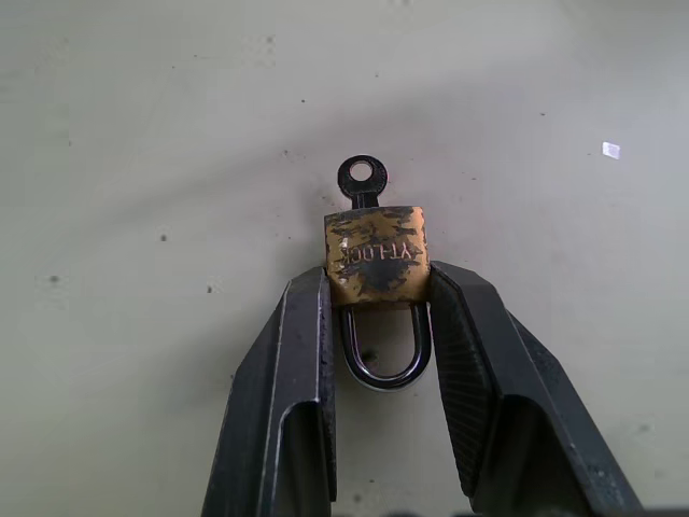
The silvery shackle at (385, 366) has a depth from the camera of 4.1 inches.
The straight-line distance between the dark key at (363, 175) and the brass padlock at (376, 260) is 1.0 inches.
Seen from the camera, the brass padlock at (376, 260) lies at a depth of 3.7 inches.
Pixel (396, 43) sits 5.2 inches from the camera.
